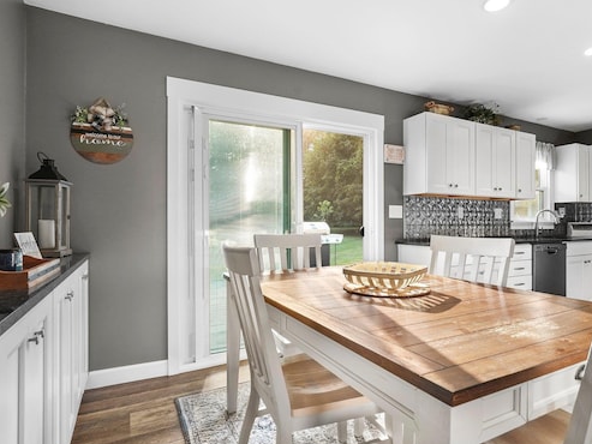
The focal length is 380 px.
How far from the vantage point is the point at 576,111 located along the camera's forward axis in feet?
14.3

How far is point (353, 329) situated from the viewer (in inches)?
42.2

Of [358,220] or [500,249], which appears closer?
[500,249]

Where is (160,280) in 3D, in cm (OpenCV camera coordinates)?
(-97, 42, 281)

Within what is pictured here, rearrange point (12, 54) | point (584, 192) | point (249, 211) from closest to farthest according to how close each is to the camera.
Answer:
1. point (12, 54)
2. point (249, 211)
3. point (584, 192)

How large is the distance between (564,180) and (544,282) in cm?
204

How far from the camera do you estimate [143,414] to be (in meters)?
2.26

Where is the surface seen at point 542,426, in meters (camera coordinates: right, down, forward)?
(0.73, 0.60, 1.07)

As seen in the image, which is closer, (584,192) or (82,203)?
(82,203)

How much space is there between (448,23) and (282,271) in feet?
6.63

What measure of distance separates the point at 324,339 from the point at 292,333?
0.26 metres

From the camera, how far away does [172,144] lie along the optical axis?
2.81m

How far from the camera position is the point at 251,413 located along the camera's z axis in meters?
1.56

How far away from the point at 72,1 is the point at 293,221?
6.91ft

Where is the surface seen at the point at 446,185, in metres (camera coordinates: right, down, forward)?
(1.55, -0.38, 3.76)

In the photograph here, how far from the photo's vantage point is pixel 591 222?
17.0 feet

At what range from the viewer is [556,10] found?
229cm

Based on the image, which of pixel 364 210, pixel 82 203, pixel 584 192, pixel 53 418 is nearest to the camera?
pixel 53 418

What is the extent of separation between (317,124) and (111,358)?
96.1 inches

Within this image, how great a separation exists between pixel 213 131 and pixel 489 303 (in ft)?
7.88

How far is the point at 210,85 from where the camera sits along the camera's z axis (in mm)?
2944

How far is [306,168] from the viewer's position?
4647mm

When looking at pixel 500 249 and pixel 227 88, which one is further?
pixel 227 88
